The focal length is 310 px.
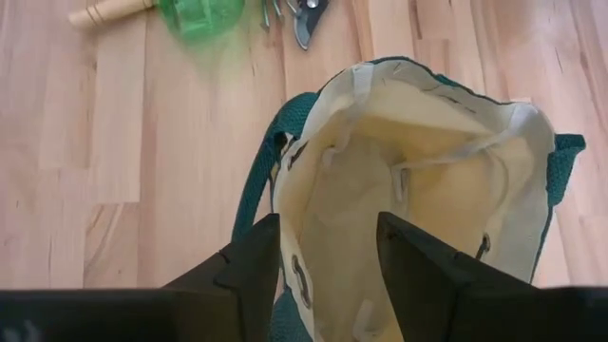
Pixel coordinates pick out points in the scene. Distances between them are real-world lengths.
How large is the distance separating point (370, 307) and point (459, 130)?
172mm

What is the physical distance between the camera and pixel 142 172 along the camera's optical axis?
0.285m

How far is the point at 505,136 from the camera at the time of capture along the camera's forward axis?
16.0 centimetres

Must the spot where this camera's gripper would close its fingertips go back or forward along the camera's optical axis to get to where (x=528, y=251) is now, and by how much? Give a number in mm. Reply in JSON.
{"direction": "forward", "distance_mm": 46}

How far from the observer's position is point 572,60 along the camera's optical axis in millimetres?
327

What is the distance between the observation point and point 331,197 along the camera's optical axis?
0.280m

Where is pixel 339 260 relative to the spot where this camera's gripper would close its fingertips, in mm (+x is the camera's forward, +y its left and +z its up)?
(162, -22, -59)

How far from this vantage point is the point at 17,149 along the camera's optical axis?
11.17 inches

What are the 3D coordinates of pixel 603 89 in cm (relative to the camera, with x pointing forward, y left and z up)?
(32.3, -31.8, 8.8)

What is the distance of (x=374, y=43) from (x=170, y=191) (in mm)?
252

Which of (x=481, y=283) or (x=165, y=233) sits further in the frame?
(x=165, y=233)

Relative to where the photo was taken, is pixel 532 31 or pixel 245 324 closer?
pixel 245 324

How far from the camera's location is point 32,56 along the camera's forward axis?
0.300m

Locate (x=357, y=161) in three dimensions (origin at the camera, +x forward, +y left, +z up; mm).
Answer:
(286, -51, 10)

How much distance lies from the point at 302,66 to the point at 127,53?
17.5 centimetres

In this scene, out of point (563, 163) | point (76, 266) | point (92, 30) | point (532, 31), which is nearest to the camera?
point (563, 163)

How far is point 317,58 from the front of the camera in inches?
12.36

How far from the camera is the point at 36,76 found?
0.297 meters

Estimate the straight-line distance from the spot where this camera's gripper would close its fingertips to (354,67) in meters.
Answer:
0.084

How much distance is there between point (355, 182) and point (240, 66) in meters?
0.162

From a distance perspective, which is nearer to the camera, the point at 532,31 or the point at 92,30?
the point at 92,30

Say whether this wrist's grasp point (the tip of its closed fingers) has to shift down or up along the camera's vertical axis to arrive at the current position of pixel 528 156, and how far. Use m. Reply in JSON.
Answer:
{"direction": "up", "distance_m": 0.027}

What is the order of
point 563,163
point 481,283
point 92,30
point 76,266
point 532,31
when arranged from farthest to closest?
point 532,31
point 92,30
point 76,266
point 563,163
point 481,283

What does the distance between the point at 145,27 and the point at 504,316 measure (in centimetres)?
36.7

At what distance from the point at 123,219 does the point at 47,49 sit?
0.621 ft

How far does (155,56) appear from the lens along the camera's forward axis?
306 millimetres

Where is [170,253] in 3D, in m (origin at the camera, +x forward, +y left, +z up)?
(0.274, 0.118, -0.072)
